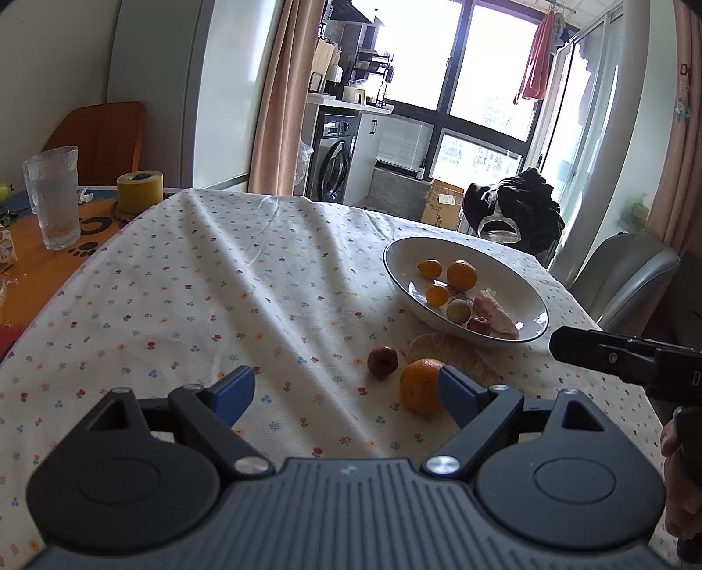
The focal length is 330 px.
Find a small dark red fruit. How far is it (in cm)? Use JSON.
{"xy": [384, 357], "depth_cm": 25.4}
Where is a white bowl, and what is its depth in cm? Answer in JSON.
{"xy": [517, 297], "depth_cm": 38.1}
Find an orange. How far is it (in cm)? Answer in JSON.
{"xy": [420, 376], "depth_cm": 22.3}
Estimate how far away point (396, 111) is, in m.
2.597
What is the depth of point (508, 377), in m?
0.288
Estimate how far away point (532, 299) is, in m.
0.366
